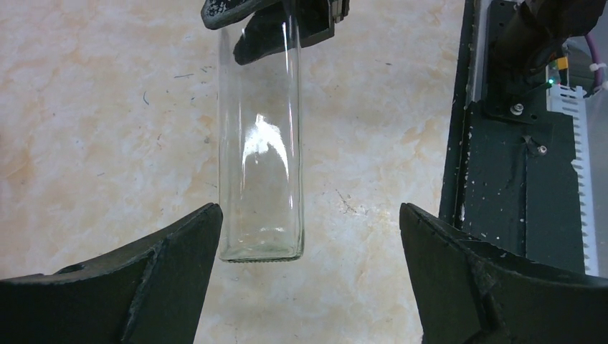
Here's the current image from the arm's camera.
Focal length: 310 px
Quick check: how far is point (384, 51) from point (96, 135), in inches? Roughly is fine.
About 15 in

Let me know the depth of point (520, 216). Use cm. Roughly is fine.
About 31 cm

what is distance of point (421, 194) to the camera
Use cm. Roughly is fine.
About 33 cm

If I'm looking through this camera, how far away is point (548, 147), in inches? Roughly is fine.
About 13 in

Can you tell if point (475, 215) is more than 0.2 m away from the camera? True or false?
True

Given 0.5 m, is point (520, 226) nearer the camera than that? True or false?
True

